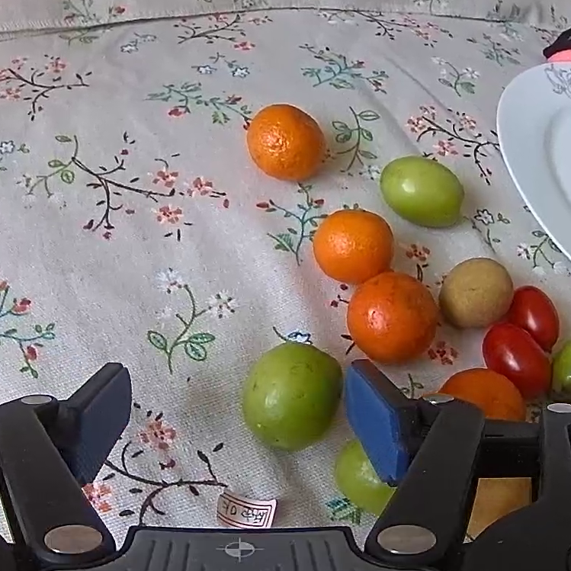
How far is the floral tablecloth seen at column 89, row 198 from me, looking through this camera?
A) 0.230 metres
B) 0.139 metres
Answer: A
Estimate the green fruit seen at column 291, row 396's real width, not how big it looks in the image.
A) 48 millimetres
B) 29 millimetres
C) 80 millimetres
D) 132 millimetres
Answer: B
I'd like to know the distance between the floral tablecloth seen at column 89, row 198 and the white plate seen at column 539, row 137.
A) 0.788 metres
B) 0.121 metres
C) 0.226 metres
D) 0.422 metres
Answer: C
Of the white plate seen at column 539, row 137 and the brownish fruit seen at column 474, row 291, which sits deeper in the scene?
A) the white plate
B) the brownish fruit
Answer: A
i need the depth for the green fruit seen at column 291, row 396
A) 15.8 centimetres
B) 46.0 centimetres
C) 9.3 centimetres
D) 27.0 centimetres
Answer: A
